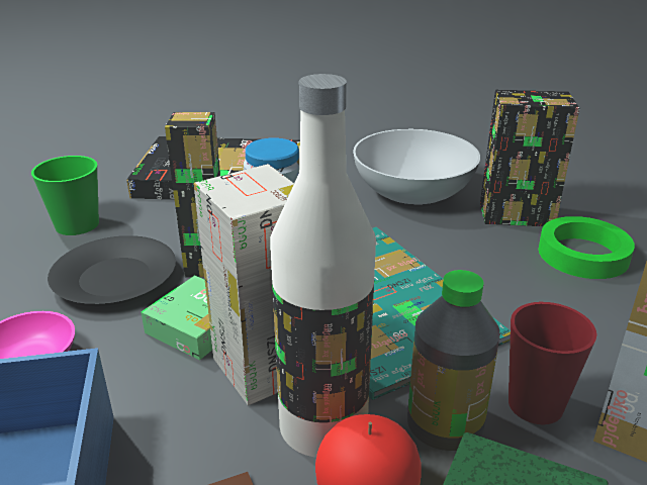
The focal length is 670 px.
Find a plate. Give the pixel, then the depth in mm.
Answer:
(111,270), 773 mm

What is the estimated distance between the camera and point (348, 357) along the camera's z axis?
494mm

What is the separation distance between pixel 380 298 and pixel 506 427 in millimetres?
200

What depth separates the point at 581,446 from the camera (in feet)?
1.815

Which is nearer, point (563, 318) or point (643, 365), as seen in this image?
point (643, 365)

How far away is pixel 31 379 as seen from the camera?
540 millimetres

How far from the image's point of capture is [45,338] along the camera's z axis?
0.665m

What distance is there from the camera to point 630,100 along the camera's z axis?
128.2 centimetres

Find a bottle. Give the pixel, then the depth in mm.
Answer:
[321, 279], 452 mm

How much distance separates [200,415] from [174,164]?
262 millimetres

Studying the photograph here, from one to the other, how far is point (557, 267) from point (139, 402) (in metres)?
0.488

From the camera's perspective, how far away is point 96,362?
0.531 m

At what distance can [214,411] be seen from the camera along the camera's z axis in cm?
58.7

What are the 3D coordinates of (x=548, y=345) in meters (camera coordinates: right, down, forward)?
(0.199, 0.091, 0.589)

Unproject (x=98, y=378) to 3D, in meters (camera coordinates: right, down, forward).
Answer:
(-0.180, 0.109, 0.533)

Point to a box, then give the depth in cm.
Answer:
[182,318], 65.5 cm

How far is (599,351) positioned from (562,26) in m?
1.372

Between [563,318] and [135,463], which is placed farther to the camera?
[563,318]

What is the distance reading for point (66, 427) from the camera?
1.862 ft

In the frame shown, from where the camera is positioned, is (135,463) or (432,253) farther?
(432,253)
